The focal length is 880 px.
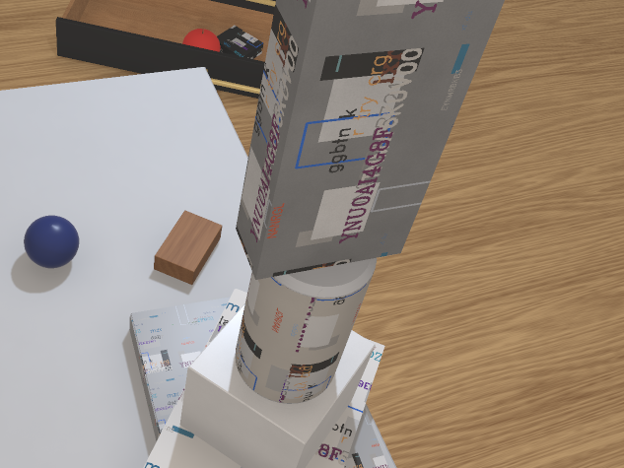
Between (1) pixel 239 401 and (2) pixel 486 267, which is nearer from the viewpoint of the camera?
(1) pixel 239 401

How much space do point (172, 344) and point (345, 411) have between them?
0.141 m

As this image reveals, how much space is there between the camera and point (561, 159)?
6.401ft

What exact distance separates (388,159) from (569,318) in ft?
4.384

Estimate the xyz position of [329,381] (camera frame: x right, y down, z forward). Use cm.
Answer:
(1.1, 9.3, 55.3)

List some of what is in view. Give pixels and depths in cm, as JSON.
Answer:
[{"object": "block", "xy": [187, 247], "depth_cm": 73.2}, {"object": "ball", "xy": [51, 241], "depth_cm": 68.7}, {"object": "can", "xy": [299, 329], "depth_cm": 48.4}]

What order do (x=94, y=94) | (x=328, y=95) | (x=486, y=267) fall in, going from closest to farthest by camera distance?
(x=328, y=95) < (x=94, y=94) < (x=486, y=267)

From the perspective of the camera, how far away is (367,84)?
0.369 meters

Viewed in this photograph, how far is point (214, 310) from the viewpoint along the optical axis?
692 mm

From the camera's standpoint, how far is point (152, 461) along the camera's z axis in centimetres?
59.3

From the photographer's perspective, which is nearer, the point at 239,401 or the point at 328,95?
the point at 328,95

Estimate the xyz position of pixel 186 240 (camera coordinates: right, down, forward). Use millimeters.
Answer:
(-105, 6, 736)

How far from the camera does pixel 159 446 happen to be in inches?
23.65

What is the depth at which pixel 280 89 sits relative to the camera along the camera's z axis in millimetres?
375

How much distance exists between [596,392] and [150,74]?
3.432 feet

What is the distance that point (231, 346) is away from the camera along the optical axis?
57.1cm

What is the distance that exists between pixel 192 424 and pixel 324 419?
10.1 centimetres

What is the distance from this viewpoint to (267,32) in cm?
201.9
